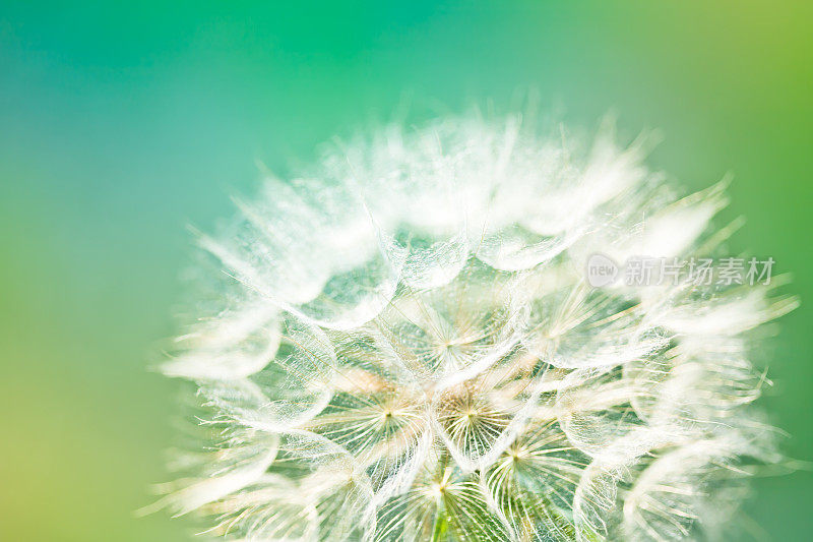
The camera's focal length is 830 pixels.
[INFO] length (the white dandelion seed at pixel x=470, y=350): 6.5 cm
